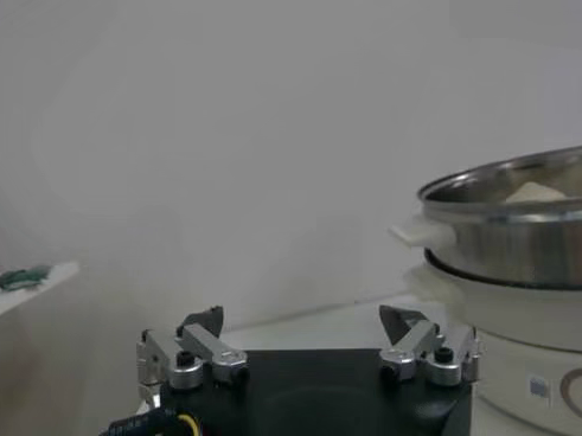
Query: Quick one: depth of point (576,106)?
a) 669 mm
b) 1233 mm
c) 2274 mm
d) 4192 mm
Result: a) 669 mm
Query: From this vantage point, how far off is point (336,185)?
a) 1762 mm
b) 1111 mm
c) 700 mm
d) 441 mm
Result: c) 700 mm
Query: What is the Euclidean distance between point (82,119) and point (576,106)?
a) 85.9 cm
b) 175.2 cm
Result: a) 85.9 cm
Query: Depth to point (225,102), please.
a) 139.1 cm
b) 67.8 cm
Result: b) 67.8 cm
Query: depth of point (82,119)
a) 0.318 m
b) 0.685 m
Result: b) 0.685 m
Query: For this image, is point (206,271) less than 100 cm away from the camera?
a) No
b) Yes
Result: b) Yes
